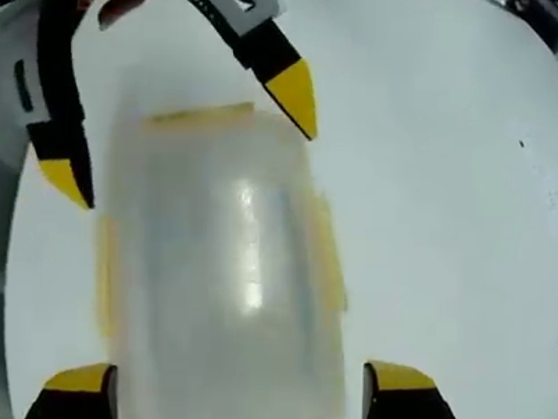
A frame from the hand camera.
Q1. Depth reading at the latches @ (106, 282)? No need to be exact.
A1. 188 millimetres.

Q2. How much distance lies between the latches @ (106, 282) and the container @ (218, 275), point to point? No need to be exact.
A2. 88 millimetres.

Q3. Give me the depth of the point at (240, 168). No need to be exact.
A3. 231 millimetres.

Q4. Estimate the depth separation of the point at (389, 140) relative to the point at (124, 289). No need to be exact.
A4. 67 millimetres.

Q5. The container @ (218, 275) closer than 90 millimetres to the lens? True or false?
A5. False.

